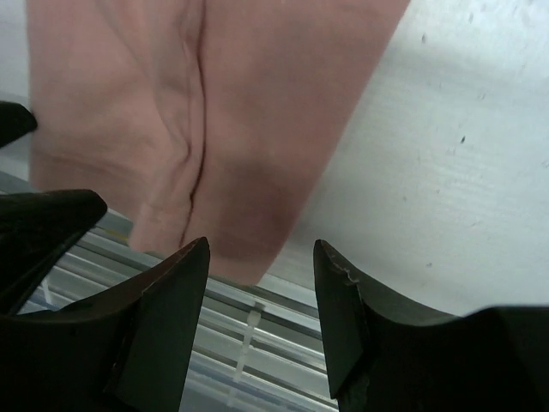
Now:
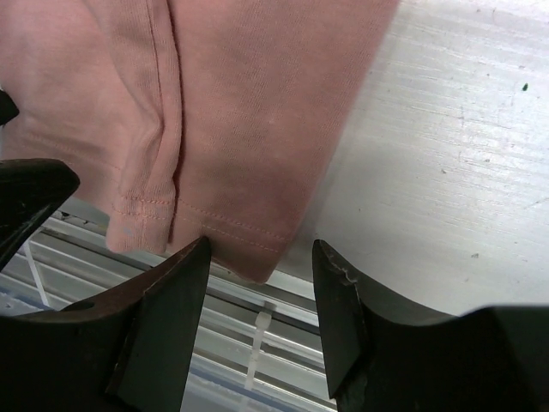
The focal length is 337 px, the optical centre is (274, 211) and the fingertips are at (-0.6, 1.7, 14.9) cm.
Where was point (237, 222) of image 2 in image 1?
[238, 232]
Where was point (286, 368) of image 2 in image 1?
[272, 362]
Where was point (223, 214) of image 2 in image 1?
[227, 225]
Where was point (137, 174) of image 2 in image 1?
[163, 189]
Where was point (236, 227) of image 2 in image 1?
[237, 236]
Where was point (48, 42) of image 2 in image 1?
[90, 78]
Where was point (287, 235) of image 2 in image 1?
[280, 244]
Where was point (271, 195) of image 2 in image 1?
[268, 211]
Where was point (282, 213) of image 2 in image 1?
[276, 226]
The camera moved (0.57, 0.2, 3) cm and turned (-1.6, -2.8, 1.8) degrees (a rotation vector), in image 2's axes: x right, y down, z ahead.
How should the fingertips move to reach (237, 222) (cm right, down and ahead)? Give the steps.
Match in image 1: (238, 232)
Lens distortion: small
Corrected for the turn = (238, 232) rotated by (1.6, 2.8, -1.8) degrees = (255, 223)
Parallax in x = 255 - 237 = 18 px
Pixels from centre = 255 - 274 = -19 px
Depth = (focal length * move right - pixels from centre * move ahead) / parallax = (337 * 0.57 - (-19) * 3) / 18 = (192.09 - (-57)) / 18 = 249.09 / 18 = 13.8 cm
Right of the camera = (x - centre x) * depth / focal length = (237 - 274) * 13.8 / 337 = -1.5 cm
Down from the camera = (y - centre y) * depth / focal length = (222 - 211) * 13.8 / 337 = 0.5 cm
Offset = (right, down, depth) - fingertips = (-1.5, 0.5, 13.8) - (-0.6, 1.7, 14.9) = (-0.9, -1.2, -1.1) cm
Between the fingers? maybe
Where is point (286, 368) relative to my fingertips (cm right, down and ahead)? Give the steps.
Match in image 1: (272, 362)
Lens distortion: small
Corrected for the turn = (272, 362) rotated by (1.6, 2.8, -1.8) degrees = (293, 351)
Parallax in y = 351 - 368 = -17 px
Pixels from centre = 351 - 211 = 140 px
Depth = (focal length * move down - pixels from centre * move ahead) / parallax = (337 * 0.2 - 140 * 3) / (-17) = (67.4 - 420) / (-17) = -352.6 / (-17) = 20.7 cm
Right of the camera = (x - centre x) * depth / focal length = (286 - 274) * 20.7 / 337 = 0.7 cm
Down from the camera = (y - centre y) * depth / focal length = (368 - 211) * 20.7 / 337 = 9.6 cm
Offset = (right, down, depth) - fingertips = (0.7, 9.6, 20.7) - (-0.6, 1.7, 14.9) = (1.3, 7.9, 5.8) cm
Between the fingers? no
